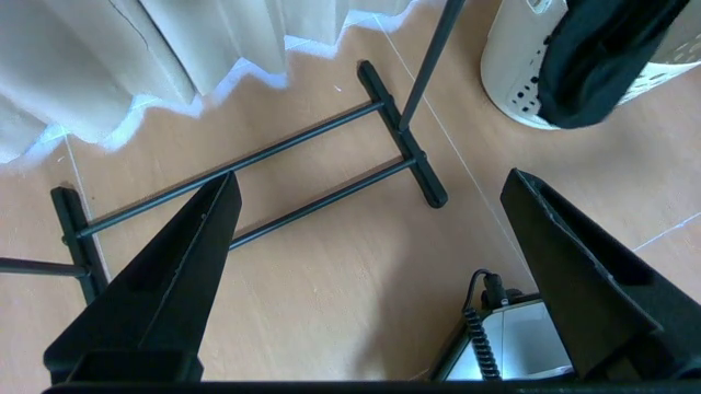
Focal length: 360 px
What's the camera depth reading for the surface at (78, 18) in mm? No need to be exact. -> Roughly 627 millimetres
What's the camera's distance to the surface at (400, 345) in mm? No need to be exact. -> Roughly 765 millimetres
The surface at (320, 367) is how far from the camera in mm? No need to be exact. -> Roughly 748 millimetres
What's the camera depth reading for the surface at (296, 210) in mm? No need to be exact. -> Roughly 837 millimetres
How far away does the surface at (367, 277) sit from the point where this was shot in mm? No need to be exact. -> Roughly 804 millimetres
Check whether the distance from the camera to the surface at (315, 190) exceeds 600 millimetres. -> Yes
